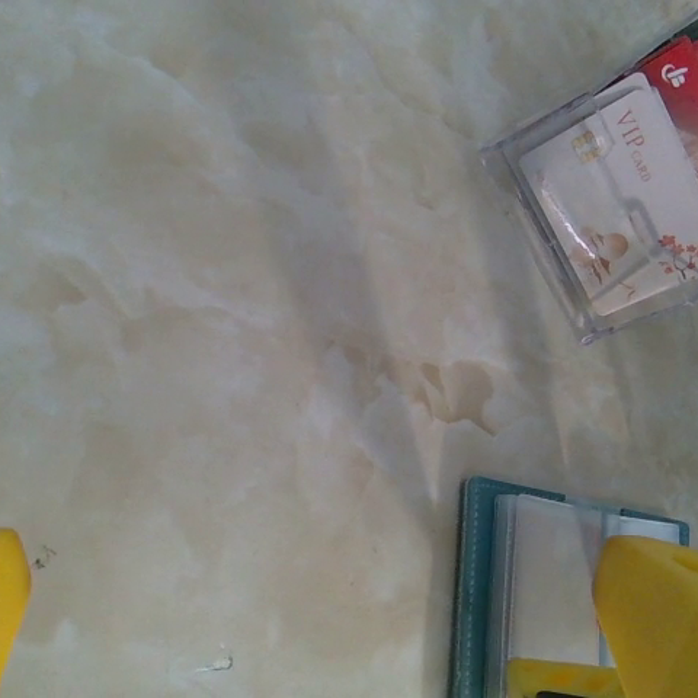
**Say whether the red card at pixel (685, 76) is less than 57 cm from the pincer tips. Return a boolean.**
True

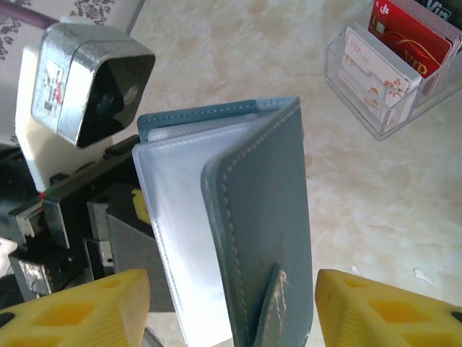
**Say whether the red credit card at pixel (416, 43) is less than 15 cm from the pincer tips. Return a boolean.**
False

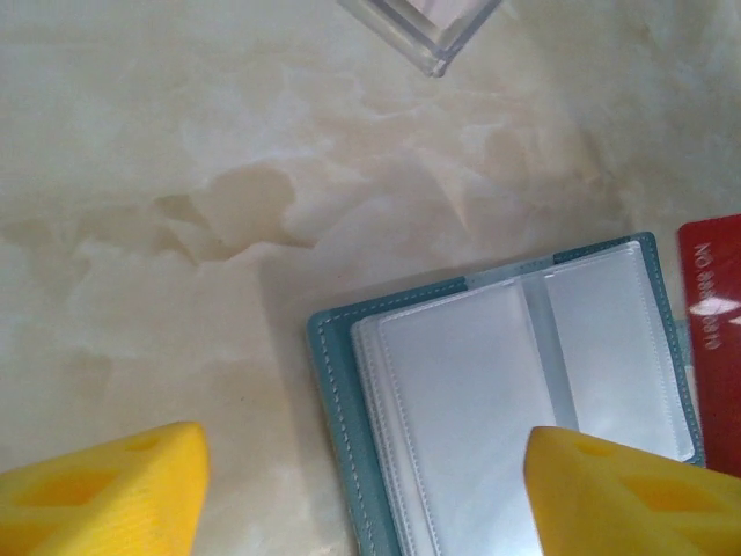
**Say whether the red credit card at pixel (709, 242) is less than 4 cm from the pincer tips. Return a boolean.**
False

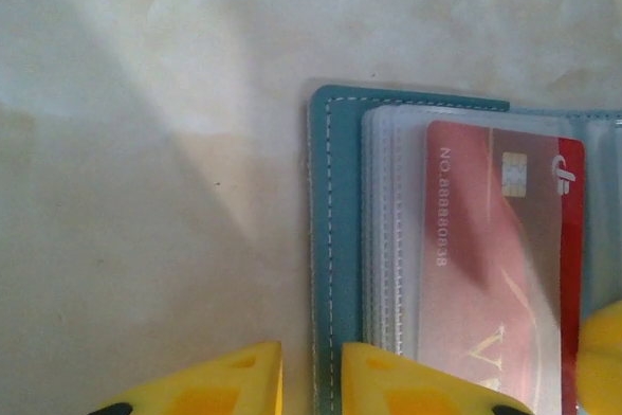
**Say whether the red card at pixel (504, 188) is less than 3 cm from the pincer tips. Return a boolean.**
False

